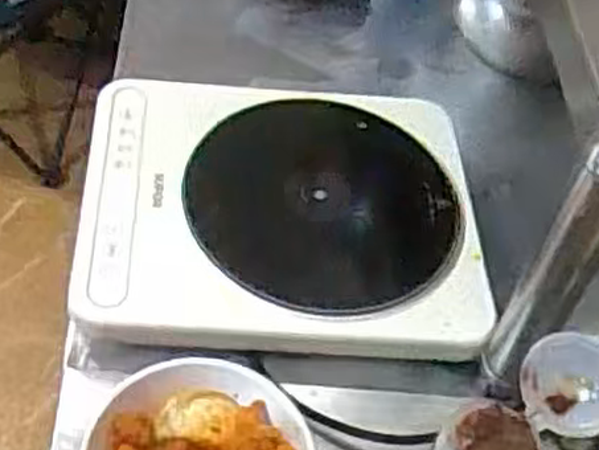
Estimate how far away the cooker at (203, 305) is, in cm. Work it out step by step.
Endpoints: (74, 237), (486, 267)
True size ≈ 32.8 cm
Size in the image = √((486 − 74)² + (267 − 237)²) = 413 px
Focal length ≈ 910 px
Depth = focal length × true size ÷ size in the image = 910 × 32.8 ÷ 413 = 72.3 cm
